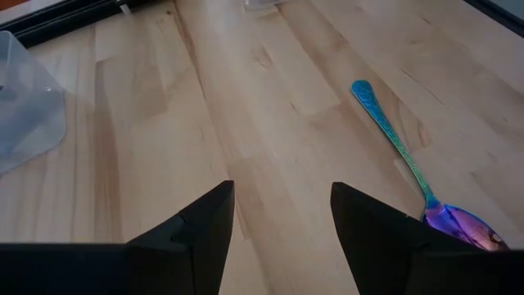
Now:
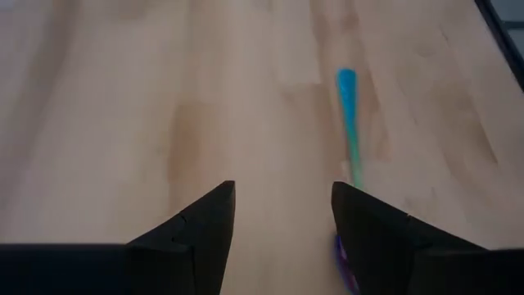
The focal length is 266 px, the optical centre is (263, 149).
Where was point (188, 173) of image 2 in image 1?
[261, 224]
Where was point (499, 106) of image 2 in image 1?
[510, 58]
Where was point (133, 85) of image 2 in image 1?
[180, 166]
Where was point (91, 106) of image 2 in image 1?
[152, 197]
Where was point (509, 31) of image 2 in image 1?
out of view
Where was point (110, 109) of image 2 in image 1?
[169, 194]
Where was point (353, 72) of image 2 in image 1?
[364, 81]
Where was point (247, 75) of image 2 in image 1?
[274, 120]
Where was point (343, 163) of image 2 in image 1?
[395, 161]
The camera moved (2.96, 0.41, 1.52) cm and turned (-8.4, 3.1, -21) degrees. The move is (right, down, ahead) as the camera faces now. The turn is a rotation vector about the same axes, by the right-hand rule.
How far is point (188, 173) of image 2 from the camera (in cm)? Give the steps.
In image 1: (261, 224)
Lens distortion: small
With the camera's turn undone = (261, 224) rotated by (8.4, -3.1, 21) degrees = (228, 176)
Parallax in x = 228 - 188 = 40 px
Pixels from centre = 228 - 263 = -35 px
Depth = (focal length * move right - pixels from centre * move ahead) / parallax = (266 * 2.96 - (-35) * 1.52) / 40 = (787.36 - (-53.2)) / 40 = 840.56 / 40 = 21.0 cm
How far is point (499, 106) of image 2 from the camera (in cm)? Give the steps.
In image 1: (510, 58)
Lens distortion: small
With the camera's turn undone = (510, 58) rotated by (8.4, -3.1, 21) degrees = (515, 112)
Parallax in x = 515 - 499 = 16 px
Pixels from centre = 515 - 263 = 252 px
Depth = (focal length * move right - pixels from centre * move ahead) / parallax = (266 * 2.96 - 252 * 1.52) / 16 = (787.36 - 383.04) / 16 = 404.32 / 16 = 25.3 cm
